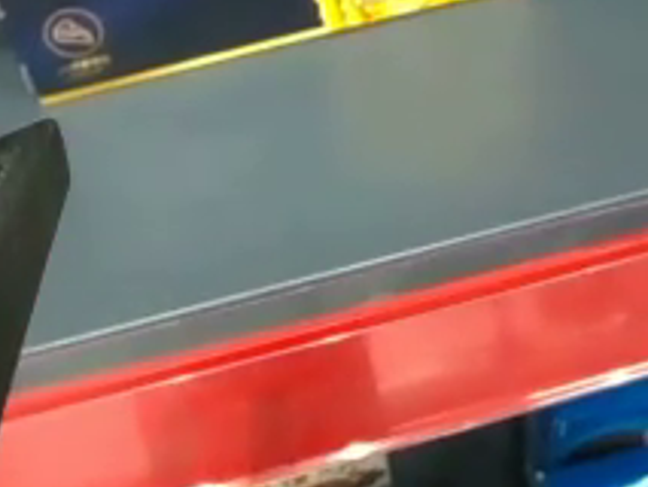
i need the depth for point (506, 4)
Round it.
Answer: 12 in
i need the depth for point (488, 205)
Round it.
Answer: 10 in
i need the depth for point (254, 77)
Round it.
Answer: 12 in
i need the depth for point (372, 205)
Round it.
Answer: 10 in
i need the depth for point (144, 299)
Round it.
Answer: 10 in
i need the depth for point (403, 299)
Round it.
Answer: 10 in
